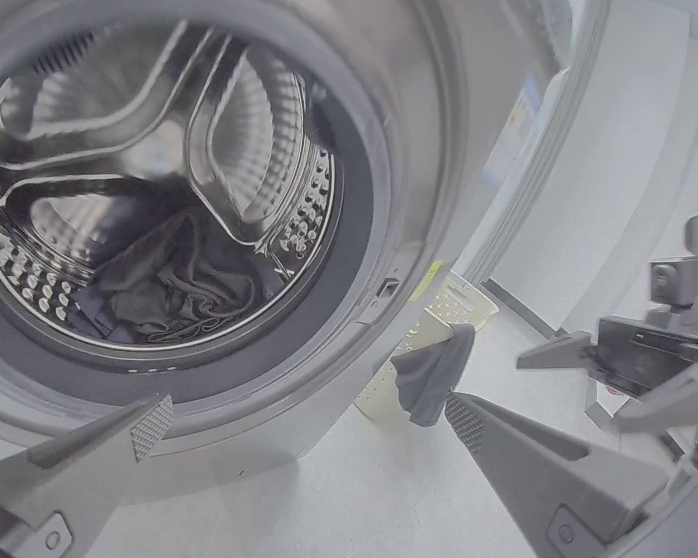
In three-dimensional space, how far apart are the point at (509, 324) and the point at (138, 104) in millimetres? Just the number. 2202
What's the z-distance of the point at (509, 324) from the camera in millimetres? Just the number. 1898
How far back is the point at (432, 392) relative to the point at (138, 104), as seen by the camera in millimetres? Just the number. 322
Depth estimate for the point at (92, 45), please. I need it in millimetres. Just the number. 190
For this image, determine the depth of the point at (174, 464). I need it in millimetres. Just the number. 281
